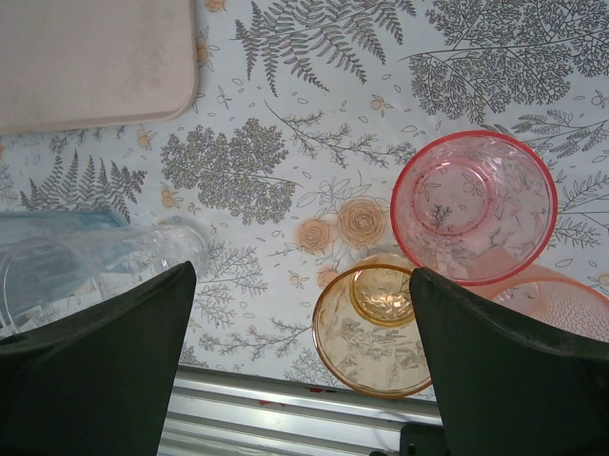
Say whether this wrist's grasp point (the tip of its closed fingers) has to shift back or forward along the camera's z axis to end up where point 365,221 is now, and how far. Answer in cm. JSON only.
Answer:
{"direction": "forward", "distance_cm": 15.4}

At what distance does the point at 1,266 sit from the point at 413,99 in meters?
0.299

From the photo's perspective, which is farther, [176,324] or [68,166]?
[68,166]

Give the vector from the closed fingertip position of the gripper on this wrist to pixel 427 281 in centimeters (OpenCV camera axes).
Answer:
(4.3, 0.0, -2.1)

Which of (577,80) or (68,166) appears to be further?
(68,166)

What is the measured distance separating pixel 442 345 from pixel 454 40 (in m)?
0.240

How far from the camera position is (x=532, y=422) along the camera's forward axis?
70 millimetres

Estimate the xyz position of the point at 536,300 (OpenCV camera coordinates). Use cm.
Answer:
(16.8, 5.4, 27.2)

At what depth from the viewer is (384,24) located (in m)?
0.279

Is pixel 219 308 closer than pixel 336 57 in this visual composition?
No

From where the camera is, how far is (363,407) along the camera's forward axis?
12.94 inches

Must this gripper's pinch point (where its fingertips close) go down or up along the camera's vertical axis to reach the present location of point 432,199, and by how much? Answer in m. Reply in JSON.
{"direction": "up", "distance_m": 0.040}

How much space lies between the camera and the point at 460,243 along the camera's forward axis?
11.29 inches

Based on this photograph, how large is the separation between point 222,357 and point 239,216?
13.9cm

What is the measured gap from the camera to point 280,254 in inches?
12.84

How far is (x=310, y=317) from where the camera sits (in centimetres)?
32.8

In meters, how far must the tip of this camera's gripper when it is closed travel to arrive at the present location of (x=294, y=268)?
0.177

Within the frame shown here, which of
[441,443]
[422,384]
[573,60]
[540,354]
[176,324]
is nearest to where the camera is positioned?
[540,354]

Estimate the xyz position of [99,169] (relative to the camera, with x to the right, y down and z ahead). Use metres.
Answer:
(-0.201, -0.055, 0.361)

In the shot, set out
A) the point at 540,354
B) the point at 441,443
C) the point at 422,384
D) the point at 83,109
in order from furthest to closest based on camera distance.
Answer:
1. the point at 83,109
2. the point at 441,443
3. the point at 422,384
4. the point at 540,354

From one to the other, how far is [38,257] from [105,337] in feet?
0.645

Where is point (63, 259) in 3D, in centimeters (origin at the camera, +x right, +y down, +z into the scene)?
(-16.6, 2.3, 25.4)

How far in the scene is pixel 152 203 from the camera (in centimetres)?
35.1

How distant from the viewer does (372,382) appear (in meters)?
0.238

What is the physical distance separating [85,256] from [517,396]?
25.3cm

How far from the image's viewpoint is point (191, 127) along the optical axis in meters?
0.330

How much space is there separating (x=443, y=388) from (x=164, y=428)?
0.372m
